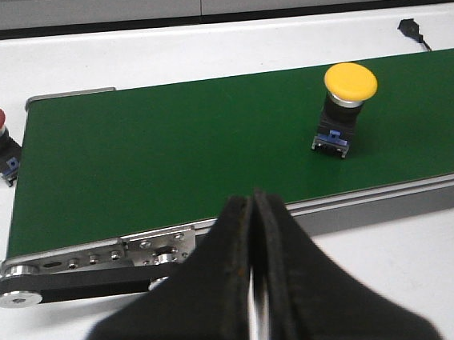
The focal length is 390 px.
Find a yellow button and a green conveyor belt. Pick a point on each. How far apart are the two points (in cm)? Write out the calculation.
Yellow button: pixel (350, 81), depth ≈ 27.6 cm
Green conveyor belt: pixel (122, 162), depth ≈ 32.0 cm
Gap across the image ≈ 18.4 cm
Depth gap = 32.0 - 27.6 = 4.4 cm
Straight-line distance = sqrt(gap across the image^2 + depth gap^2) = sqrt(18.4^2 + 4.4^2) = 18.9 cm
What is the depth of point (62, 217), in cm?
28.8
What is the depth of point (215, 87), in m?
0.378
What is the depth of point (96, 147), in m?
0.328
